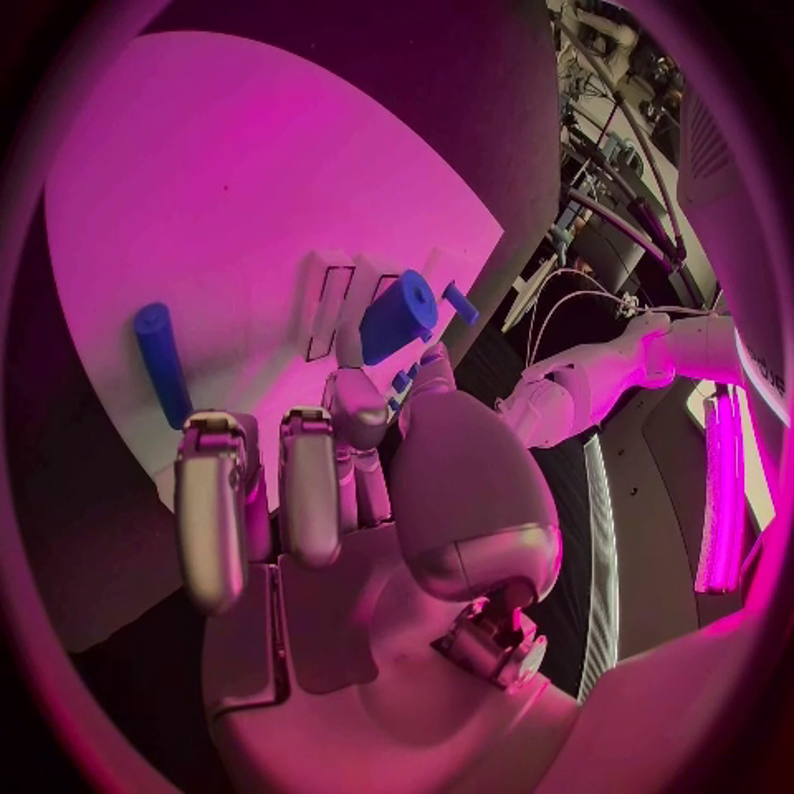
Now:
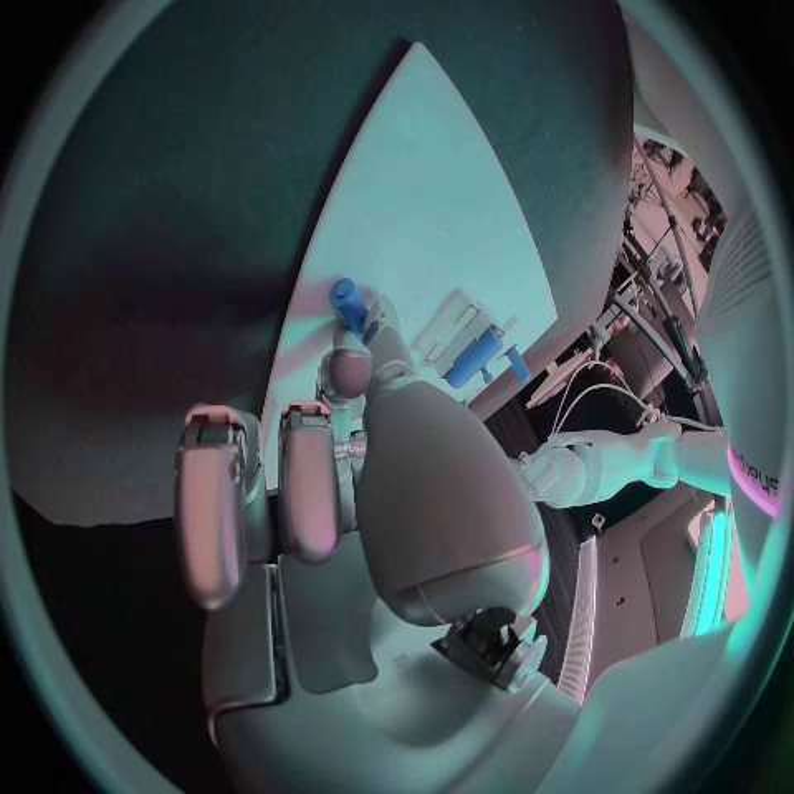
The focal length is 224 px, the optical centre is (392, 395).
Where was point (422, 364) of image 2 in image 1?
[322, 359]
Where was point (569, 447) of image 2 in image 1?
[548, 377]
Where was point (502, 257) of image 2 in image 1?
[367, 176]
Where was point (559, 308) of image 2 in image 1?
[504, 222]
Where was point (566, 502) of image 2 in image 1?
[557, 439]
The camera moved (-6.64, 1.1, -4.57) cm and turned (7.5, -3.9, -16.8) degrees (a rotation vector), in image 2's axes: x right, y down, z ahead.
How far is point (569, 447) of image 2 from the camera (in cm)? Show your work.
Match in image 1: (548, 377)
Lens distortion: too large to triangulate
Estimated depth ≈ 33.6 cm
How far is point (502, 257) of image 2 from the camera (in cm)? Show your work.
Match in image 1: (367, 176)
Lens distortion: too large to triangulate
Estimated depth ≈ 14.7 cm
